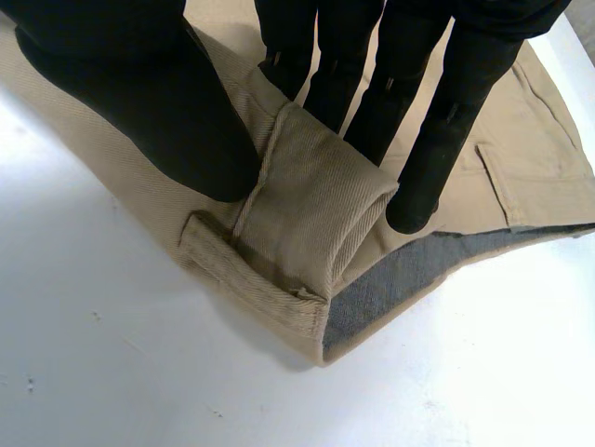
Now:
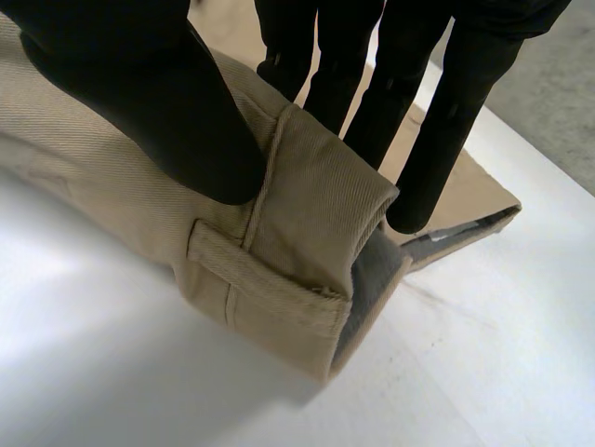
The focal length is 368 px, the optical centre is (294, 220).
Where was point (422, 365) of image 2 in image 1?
[450, 269]
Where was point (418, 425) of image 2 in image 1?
[432, 308]
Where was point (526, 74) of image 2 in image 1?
out of view
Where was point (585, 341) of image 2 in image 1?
out of view
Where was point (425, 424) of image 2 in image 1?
[437, 310]
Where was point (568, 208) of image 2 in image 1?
out of view
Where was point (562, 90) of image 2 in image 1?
out of view
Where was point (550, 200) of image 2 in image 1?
out of view
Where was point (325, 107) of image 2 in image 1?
on the gripper
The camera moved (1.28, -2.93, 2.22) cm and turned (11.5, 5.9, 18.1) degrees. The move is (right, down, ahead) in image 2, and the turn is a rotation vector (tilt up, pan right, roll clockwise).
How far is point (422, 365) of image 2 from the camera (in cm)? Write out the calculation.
Match in image 1: (450, 269)
Lens distortion: small
Corrected for the turn = (450, 269) rotated by (-11.5, -5.9, -18.1) degrees = (431, 297)
Shift in y = 297 − 365 = -68 px
Pixels from centre = 297 − 220 = 77 px
Depth = (focal length × move down − pixels from centre × move ahead) ÷ shift = (368 × (-2.93) − 77 × 2.22) ÷ (-68) = (-1078.24 − 170.94) ÷ (-68) = -1249.18 ÷ (-68) = 18.4 cm
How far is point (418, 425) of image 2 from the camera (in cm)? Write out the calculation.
Match in image 1: (432, 308)
Lens distortion: small
Corrected for the turn = (432, 308) rotated by (-11.5, -5.9, -18.1) degrees = (430, 341)
Shift in y = 341 − 425 = -84 px
Pixels from centre = 341 − 220 = 121 px
Depth = (focal length × move down − pixels from centre × move ahead) ÷ shift = (368 × (-2.93) − 121 × 2.22) ÷ (-84) = (-1078.24 − 268.62) ÷ (-84) = -1346.86 ÷ (-84) = 16.0 cm
